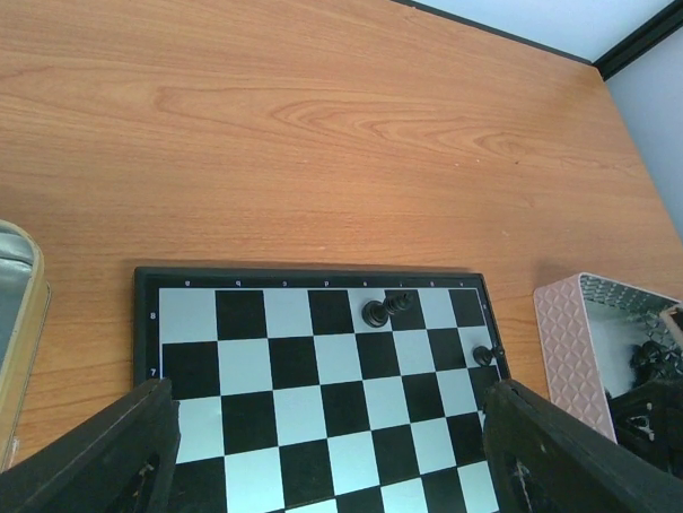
The black pawn near (x=376, y=313) is positioned to the gripper's right.
From the end effector fingertips to the chessboard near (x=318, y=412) it is 189 mm.
Counting only the direction the gripper points, the black pawn near (x=376, y=313) is ahead of the jaw tips by 188 mm.
Aligning the TCP with the metal tray near (x=7, y=283) requires a shift to the left.
The forward offset of the metal tray near (x=7, y=283) from the gripper's fingertips along the tool axis is 135 mm.
